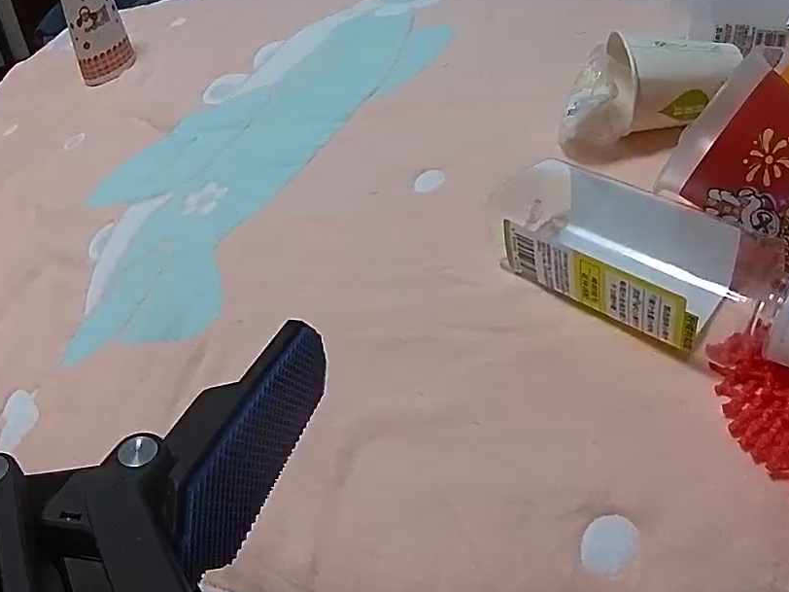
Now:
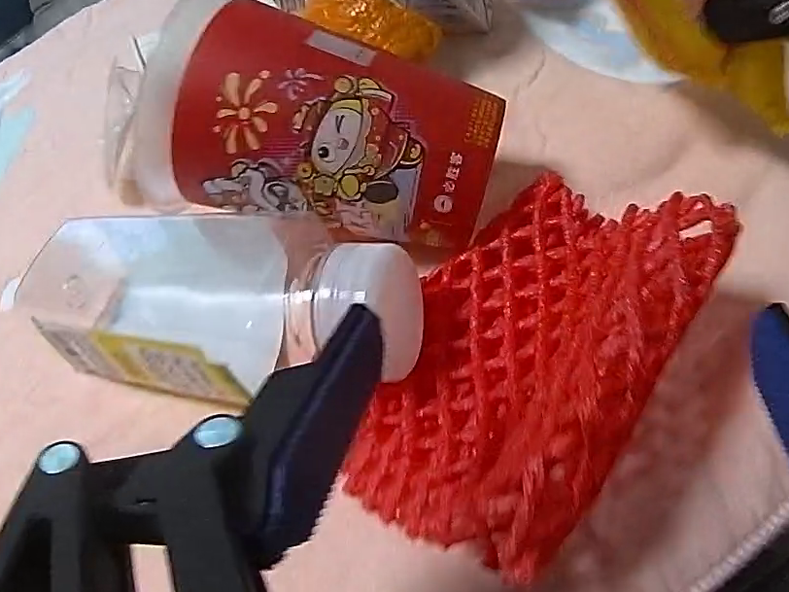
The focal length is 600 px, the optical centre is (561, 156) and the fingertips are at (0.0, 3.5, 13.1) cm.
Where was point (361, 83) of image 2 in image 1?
out of view
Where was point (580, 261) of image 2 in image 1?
out of view
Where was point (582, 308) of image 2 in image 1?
out of view
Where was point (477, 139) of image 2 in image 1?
out of view
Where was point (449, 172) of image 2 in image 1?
out of view
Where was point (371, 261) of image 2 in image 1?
out of view
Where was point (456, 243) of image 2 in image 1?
out of view
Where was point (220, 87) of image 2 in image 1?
[758, 134]
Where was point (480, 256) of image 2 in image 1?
out of view
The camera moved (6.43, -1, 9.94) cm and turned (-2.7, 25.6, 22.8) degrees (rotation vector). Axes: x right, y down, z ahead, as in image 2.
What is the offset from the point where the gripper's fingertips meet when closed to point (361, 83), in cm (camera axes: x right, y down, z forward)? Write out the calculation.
In image 1: out of view, so can't triangulate
Estimated depth ≈ 17.9 cm
Right of the camera ≈ -6.2 cm
Down from the camera ≈ -2.3 cm
Offset = (right, down, depth) - fingertips = (-6.2, -2.3, 17.9) - (0.0, 3.5, 13.1) = (-6.2, -5.8, 4.8) cm
Between the fingers? no
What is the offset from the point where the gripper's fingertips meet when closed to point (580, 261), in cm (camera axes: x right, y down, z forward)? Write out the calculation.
In image 1: out of view, so can't triangulate
Estimated depth ≈ 18.3 cm
Right of the camera = (x - centre x) × depth / focal length = (580 - 561) × 18.3 / 600 = 0.6 cm
Down from the camera = (y - centre y) × depth / focal length = (261 - 156) × 18.3 / 600 = 3.2 cm
Offset = (right, down, depth) - fingertips = (0.6, 3.2, 18.3) - (0.0, 3.5, 13.1) = (0.6, -0.3, 5.2) cm
Between the fingers? no
